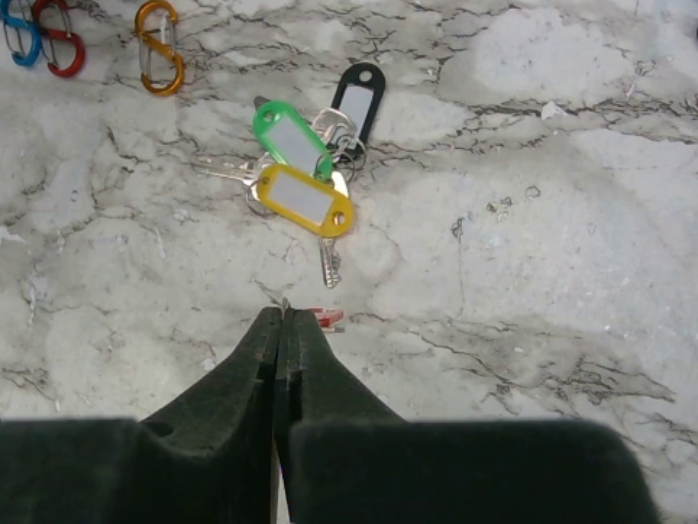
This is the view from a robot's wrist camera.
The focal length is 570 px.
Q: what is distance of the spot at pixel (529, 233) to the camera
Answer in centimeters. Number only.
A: 25.3
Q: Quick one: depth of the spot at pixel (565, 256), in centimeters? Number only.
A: 25.0
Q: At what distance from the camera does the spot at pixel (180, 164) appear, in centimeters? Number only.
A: 27.7
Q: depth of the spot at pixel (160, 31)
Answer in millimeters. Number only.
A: 284
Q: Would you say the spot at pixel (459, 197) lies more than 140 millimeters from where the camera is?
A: Yes
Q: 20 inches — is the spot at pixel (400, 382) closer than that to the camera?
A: Yes
